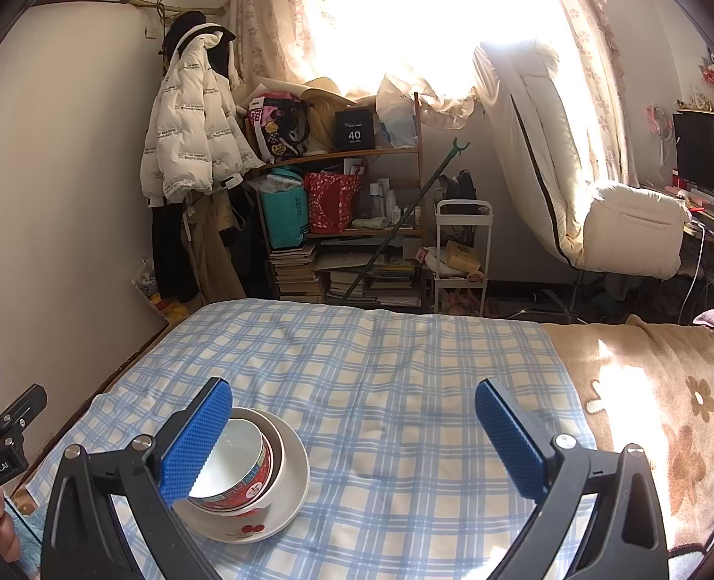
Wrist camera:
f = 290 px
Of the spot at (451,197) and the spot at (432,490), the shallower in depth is the spot at (432,490).
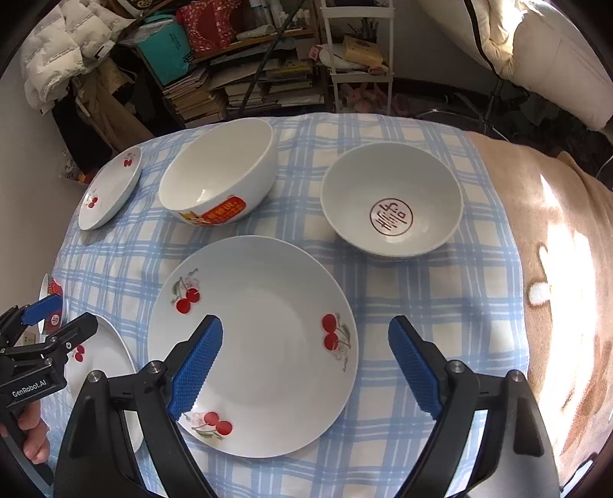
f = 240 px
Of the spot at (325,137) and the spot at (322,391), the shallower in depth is the spot at (322,391).
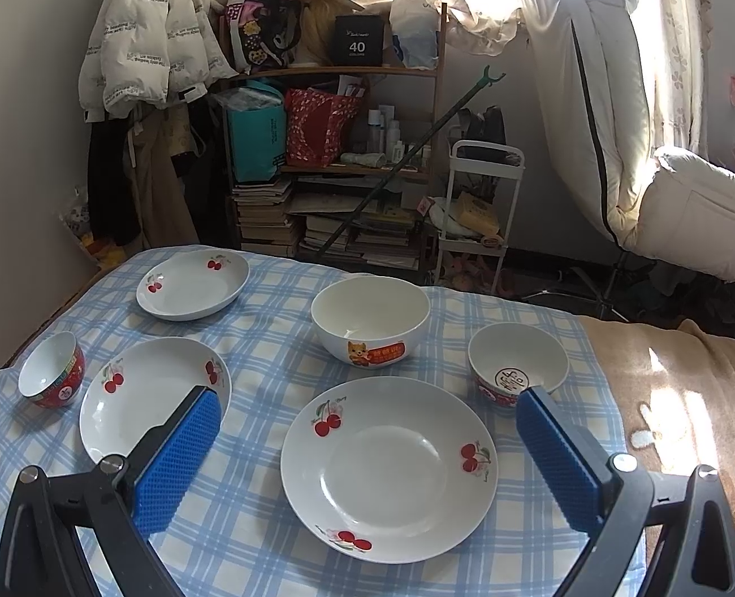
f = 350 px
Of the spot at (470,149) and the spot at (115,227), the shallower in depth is the spot at (470,149).
